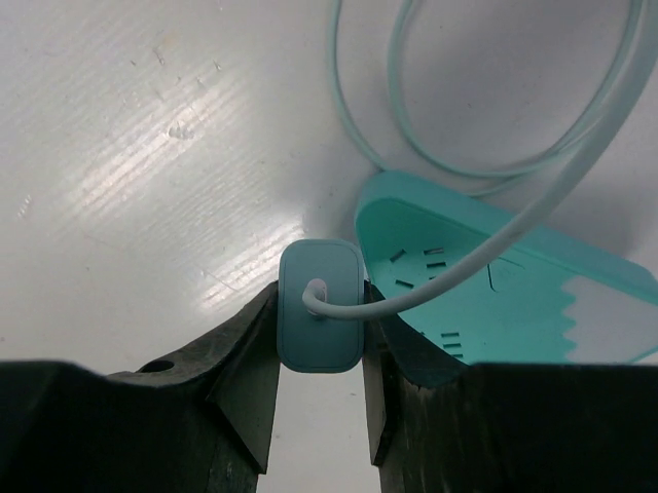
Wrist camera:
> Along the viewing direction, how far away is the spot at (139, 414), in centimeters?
4.8cm
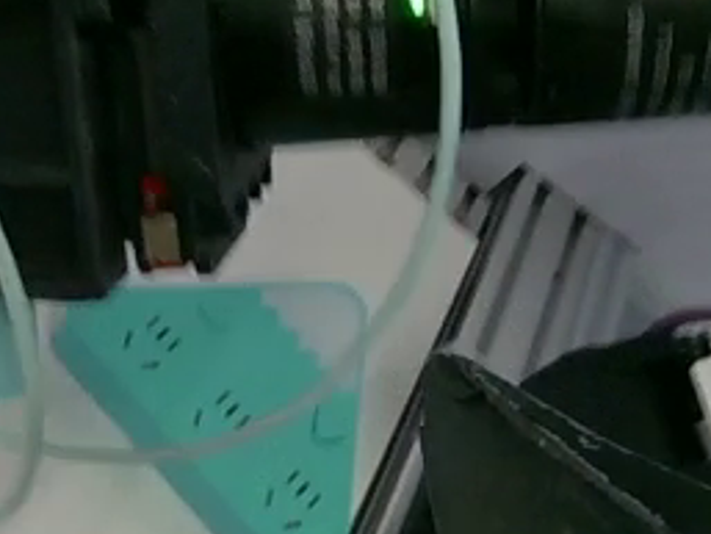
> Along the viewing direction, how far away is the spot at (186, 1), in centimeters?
18.9cm
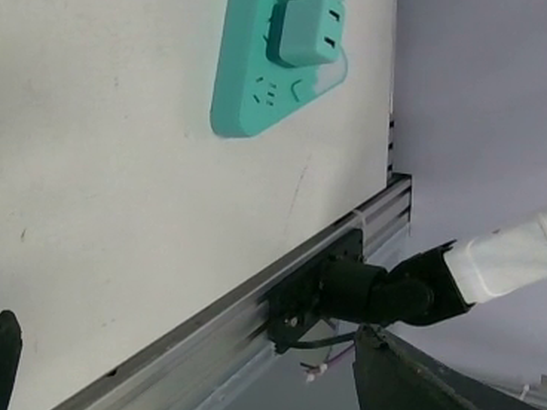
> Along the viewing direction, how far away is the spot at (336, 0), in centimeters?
40.8cm
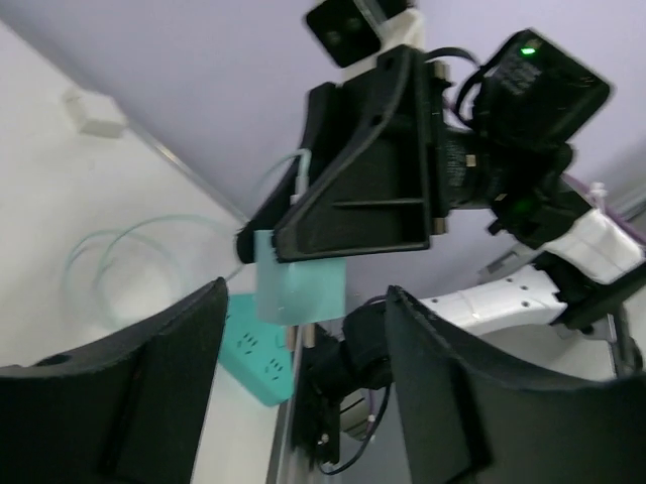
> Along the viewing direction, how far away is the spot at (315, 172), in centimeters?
21.5cm
